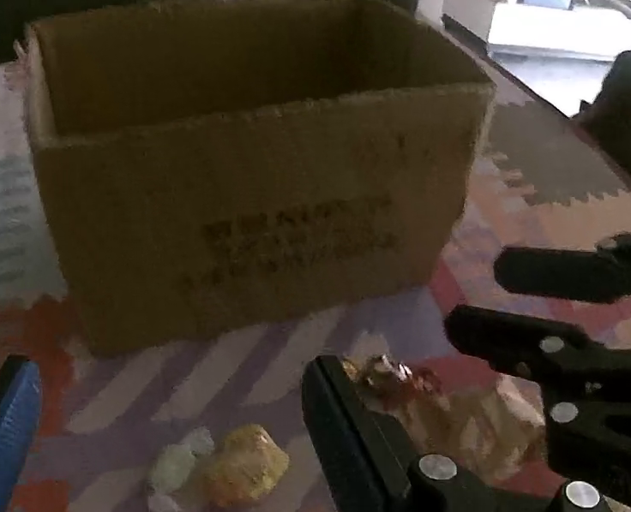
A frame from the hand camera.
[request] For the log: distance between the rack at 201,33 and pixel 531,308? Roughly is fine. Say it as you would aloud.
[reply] not in the image
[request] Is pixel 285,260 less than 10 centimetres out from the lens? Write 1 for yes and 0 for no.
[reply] 0
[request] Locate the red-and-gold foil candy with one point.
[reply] 393,382
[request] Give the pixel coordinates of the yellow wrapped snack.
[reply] 247,465
